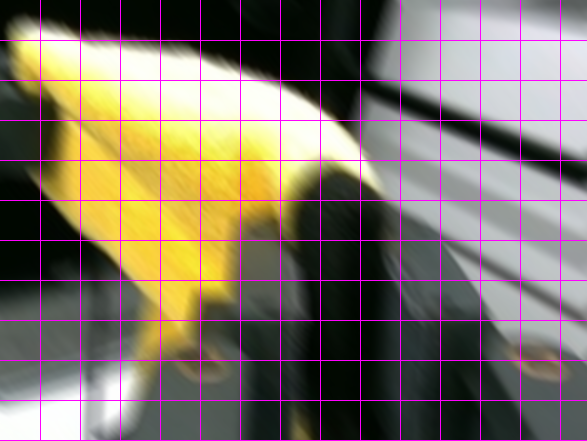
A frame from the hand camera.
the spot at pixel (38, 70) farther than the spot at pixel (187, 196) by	1.3 in
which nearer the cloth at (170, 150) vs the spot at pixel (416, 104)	the cloth at (170, 150)
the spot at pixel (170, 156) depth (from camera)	5.4 in
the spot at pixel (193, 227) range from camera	5.6 in
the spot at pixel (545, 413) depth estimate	2.4 in
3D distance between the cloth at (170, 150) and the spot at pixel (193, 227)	0.7 in
